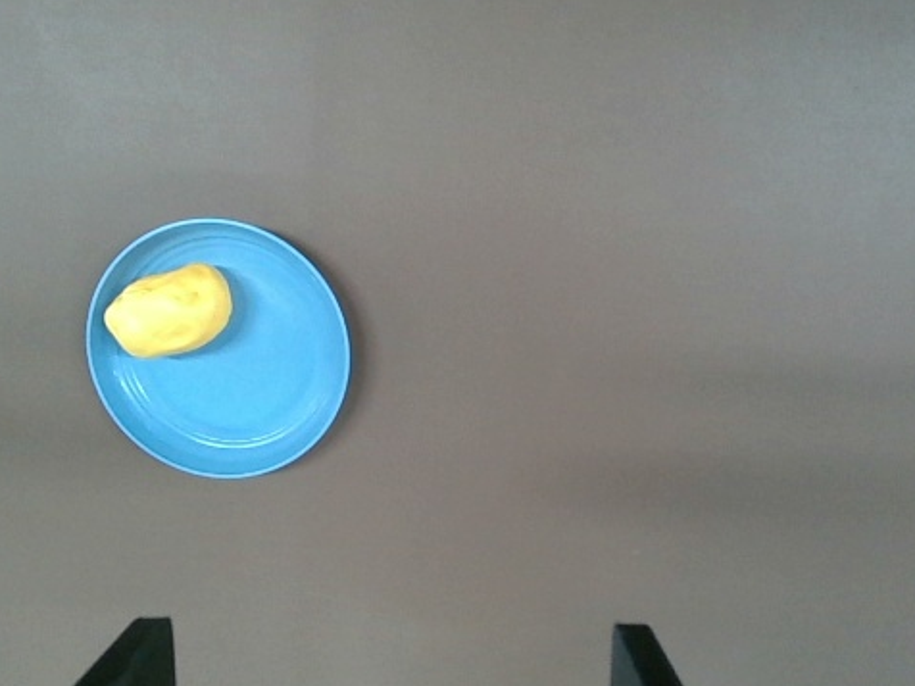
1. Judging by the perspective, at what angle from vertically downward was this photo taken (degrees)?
12 degrees.
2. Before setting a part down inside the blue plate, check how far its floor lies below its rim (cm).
1.6cm.
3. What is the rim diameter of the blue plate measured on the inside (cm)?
19.1cm.
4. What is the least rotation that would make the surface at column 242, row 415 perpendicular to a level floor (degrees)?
88 degrees.
